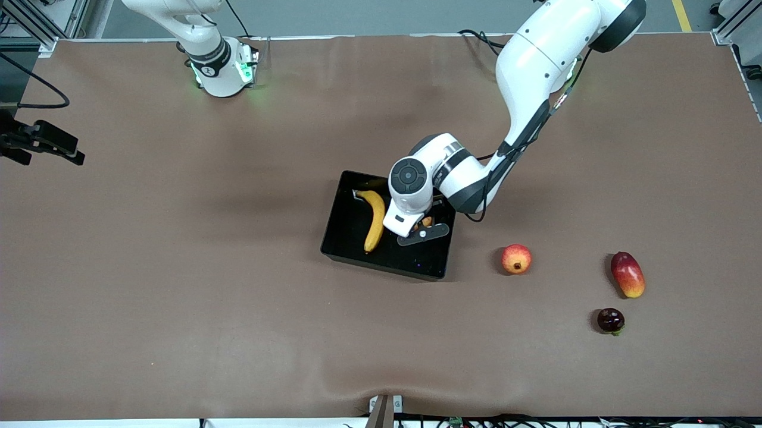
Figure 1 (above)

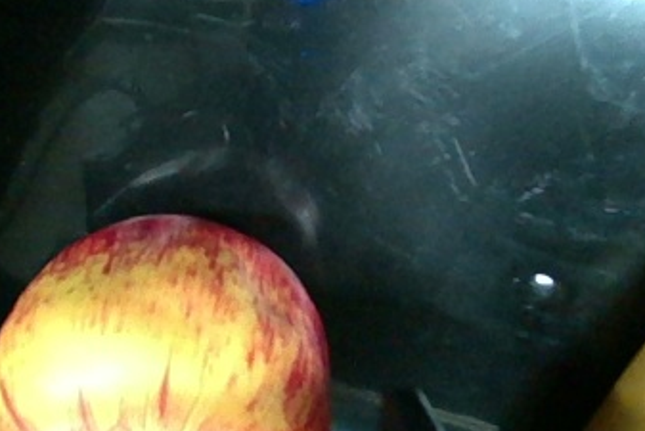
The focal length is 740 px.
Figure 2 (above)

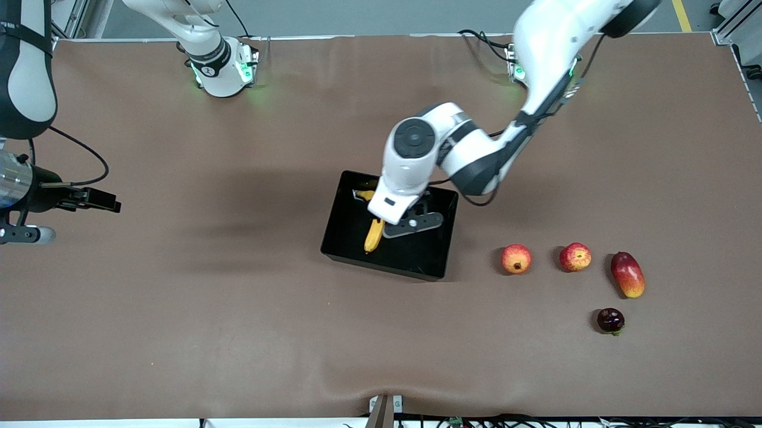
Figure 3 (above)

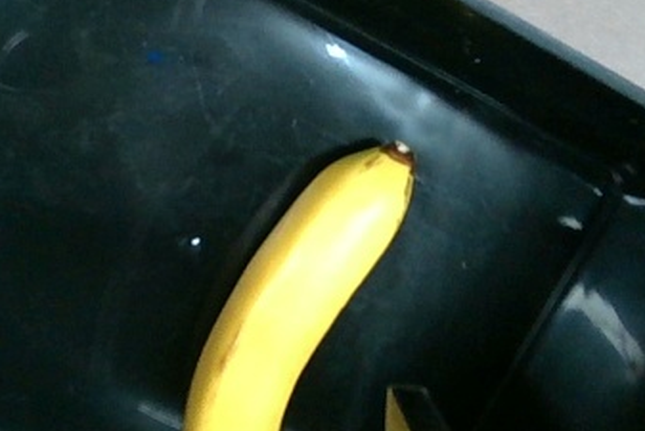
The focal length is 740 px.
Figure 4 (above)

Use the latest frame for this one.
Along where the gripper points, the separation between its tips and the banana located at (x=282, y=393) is 4.3 inches.
